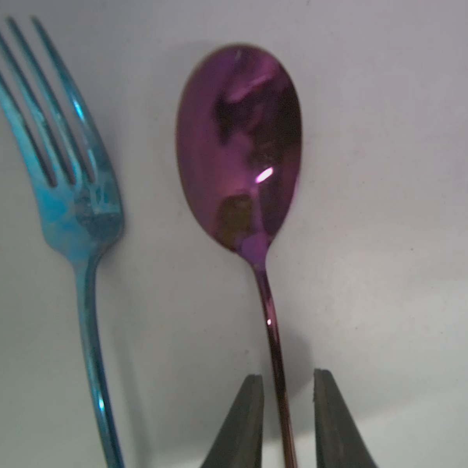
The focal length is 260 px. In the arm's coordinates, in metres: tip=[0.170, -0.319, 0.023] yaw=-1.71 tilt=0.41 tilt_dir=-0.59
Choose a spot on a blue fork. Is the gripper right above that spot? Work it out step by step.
Blue fork: pixel (64, 162)
Spot straight below the gripper: (270, 381)
Offset right in the image: about -0.059 m
Offset up in the image: about 0.071 m
Image right, in the arm's axes = (cos(yaw), sin(yaw)) = (cos(-1.71), sin(-1.71)) = (-0.139, -0.990)
Image up, in the arm's axes = (-sin(yaw), cos(yaw)) = (0.990, -0.139)
Move = offset right * image right + offset up * image up = -0.059 * (-0.139, -0.990) + 0.071 * (0.990, -0.139) = (0.078, 0.049) m
New position = tip + move = (0.170, -0.319) + (0.078, 0.049) = (0.248, -0.270) m
Distance to move = sqrt(0.078^2 + 0.049^2) = 0.092 m
Lined up (within 0.02 m)? 0.092 >= 0.02, so no
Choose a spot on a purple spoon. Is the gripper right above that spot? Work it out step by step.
Purple spoon: pixel (239, 149)
Spot straight below the gripper: (270, 381)
Offset right in the image: about -0.011 m
Offset up in the image: about 0.073 m
Image right, in the arm's axes = (cos(yaw), sin(yaw)) = (cos(-1.71), sin(-1.71)) = (-0.139, -0.990)
Image up, in the arm's axes = (-sin(yaw), cos(yaw)) = (0.990, -0.139)
Move = offset right * image right + offset up * image up = -0.011 * (-0.139, -0.990) + 0.073 * (0.990, -0.139) = (0.074, 0.001) m
New position = tip + move = (0.170, -0.319) + (0.074, 0.001) = (0.244, -0.318) m
Distance to move = sqrt(0.074^2 + 0.001^2) = 0.074 m
Lined up (within 0.02 m)? 0.074 >= 0.02, so no
